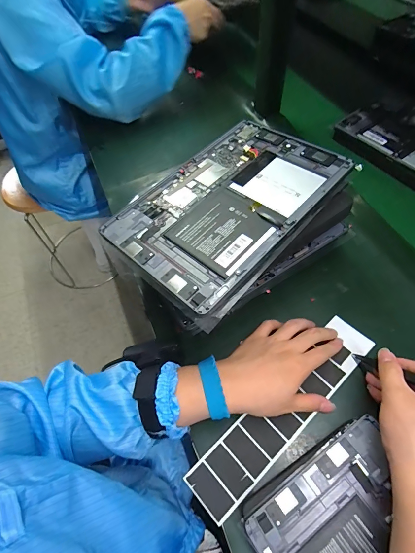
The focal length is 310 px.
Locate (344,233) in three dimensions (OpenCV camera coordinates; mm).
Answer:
(182, -57, 416)

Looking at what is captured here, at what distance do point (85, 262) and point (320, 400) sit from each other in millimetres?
1235

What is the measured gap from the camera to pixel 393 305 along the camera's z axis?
416mm

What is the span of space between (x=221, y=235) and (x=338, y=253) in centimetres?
22.1

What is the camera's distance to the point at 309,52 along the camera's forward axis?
2.646 ft

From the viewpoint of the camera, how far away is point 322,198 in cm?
33.2

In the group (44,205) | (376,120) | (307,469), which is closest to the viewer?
(307,469)

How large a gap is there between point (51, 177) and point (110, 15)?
0.481 metres

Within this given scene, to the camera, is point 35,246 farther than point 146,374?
Yes

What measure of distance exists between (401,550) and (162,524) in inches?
7.73

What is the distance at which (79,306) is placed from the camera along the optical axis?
4.294ft

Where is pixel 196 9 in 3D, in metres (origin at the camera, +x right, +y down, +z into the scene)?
(-0.022, -0.544, 0.638)

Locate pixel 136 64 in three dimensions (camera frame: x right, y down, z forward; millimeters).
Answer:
(-138, -413, 609)

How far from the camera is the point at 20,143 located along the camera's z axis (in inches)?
32.01

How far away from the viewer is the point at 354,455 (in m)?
0.311

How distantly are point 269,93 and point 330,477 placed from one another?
645mm

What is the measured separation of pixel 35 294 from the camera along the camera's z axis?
1347 millimetres

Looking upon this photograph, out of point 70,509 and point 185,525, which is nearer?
point 70,509

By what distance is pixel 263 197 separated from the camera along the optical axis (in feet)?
1.137

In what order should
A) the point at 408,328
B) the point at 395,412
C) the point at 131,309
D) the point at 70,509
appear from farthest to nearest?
1. the point at 131,309
2. the point at 408,328
3. the point at 395,412
4. the point at 70,509

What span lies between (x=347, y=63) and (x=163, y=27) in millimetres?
522

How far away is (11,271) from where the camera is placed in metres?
1.401

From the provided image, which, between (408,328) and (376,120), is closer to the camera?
(408,328)
